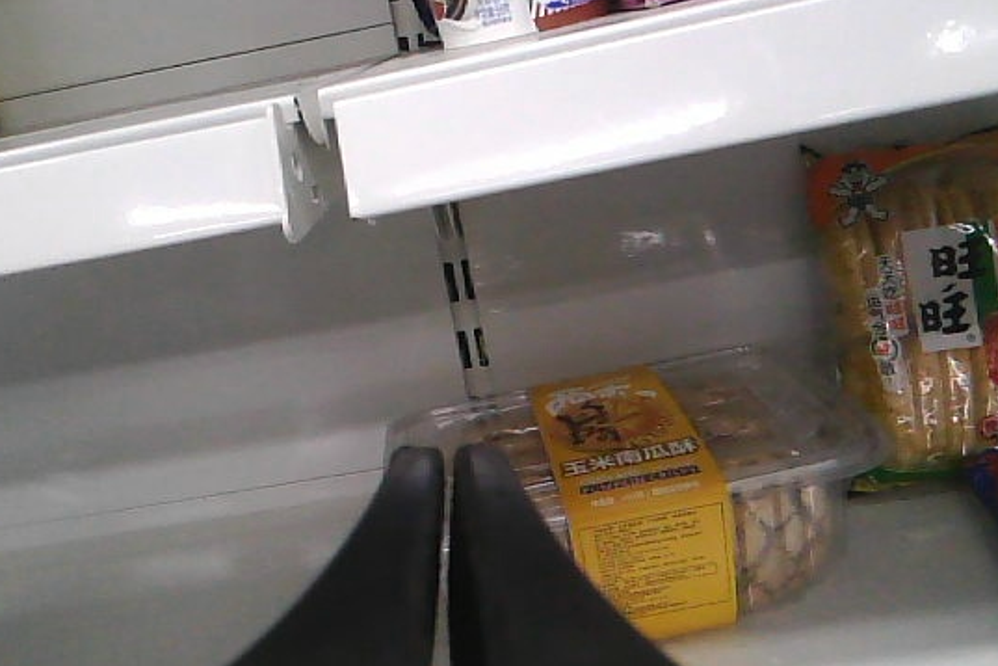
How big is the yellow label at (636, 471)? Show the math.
Real size ≈ 15.0 cm
Edges: (610, 375), (682, 633)
Apparent size = sqrt((682 - 610)^2 + (633 - 375)^2) = 268 px
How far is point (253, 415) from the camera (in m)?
0.663
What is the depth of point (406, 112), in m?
0.214
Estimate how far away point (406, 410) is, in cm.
65.8
